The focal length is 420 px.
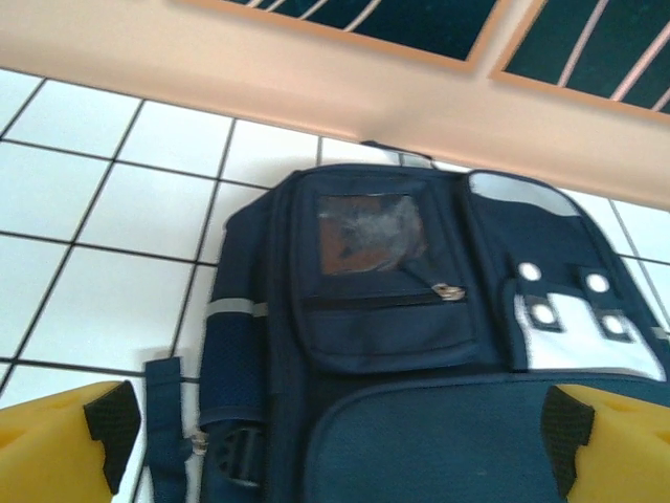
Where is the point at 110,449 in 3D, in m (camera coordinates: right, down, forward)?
(-0.046, 0.040, 0.085)

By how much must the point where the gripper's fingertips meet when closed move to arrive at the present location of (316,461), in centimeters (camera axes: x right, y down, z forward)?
(-1.0, 7.0, 11.4)

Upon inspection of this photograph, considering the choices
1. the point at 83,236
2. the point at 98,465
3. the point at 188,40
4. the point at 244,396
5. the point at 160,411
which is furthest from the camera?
the point at 188,40

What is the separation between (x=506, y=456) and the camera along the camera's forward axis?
214 millimetres

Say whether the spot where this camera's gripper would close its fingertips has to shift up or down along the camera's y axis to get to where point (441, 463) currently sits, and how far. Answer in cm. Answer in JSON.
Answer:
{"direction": "down", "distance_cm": 7.3}

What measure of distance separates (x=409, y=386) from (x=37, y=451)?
0.19 m

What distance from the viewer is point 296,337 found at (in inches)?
10.18

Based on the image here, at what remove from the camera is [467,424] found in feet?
0.72

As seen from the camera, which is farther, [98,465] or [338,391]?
[338,391]

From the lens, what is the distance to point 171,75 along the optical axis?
45.4cm

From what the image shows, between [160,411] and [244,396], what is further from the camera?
[160,411]

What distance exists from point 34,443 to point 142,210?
0.34 m

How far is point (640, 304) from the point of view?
31.4cm

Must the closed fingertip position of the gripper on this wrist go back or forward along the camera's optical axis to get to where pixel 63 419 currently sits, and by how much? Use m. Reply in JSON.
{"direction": "back", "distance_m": 0.021}

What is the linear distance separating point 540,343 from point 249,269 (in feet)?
0.67

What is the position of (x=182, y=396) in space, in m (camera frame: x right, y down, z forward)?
(-0.107, 0.101, 0.293)

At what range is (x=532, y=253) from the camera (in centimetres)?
30.7

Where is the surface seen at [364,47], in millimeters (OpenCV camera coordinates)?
(33, -214, 428)

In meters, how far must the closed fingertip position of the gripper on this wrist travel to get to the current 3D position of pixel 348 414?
0.14

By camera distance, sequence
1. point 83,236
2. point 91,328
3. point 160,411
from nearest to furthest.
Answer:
point 160,411 < point 91,328 < point 83,236

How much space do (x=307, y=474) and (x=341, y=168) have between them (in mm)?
235

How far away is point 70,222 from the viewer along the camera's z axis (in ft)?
1.15

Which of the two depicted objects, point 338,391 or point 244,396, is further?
point 244,396

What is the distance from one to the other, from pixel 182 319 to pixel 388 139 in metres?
0.33

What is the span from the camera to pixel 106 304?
317mm

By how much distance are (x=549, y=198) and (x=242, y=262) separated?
0.876 ft

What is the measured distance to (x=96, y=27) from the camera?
0.41 metres
